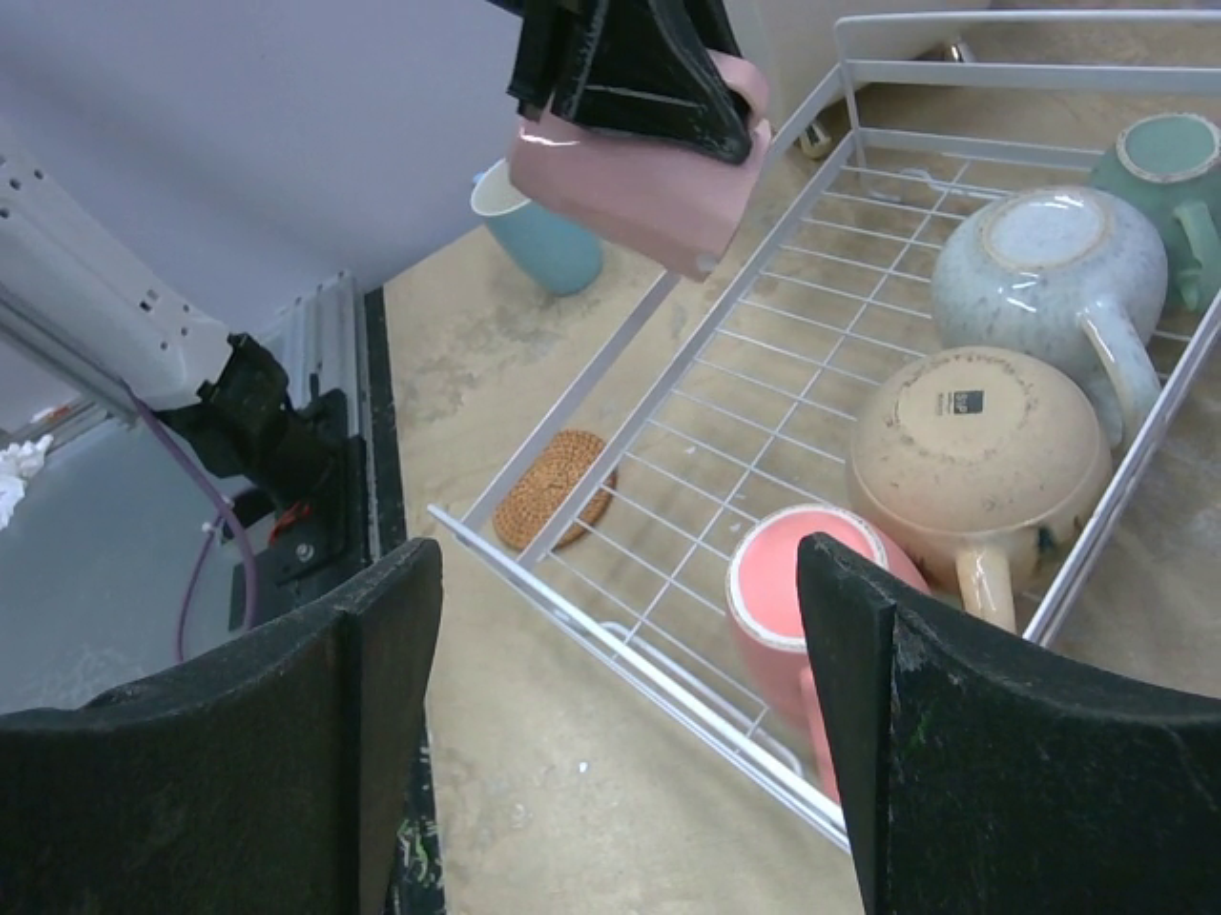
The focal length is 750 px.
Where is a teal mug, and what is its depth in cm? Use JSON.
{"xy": [1164, 162], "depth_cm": 34.7}
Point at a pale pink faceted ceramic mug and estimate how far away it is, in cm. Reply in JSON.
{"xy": [760, 580], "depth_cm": 26.9}
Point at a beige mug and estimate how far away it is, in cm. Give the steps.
Location: (977, 448)
Edge pixels: (873, 396), (1076, 534)
Size in the image = √((1076 - 873)² + (534 - 396)²) = 245 px
True size ≈ 9.2 cm
Distance = focal length × true size / size in the image = 750 × 9.2 / 245 = 28.2 cm
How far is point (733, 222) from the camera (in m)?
0.342
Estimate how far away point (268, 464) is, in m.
0.585
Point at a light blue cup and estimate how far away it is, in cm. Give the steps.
Location: (558, 252)
Edge pixels: (475, 184), (593, 281)
Size in the image = √((593 - 475)² + (281 - 184)²) = 153 px
True size ≈ 12.5 cm
Distance = focal length × true size / size in the image = 750 × 12.5 / 153 = 61.3 cm
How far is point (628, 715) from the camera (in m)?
0.423
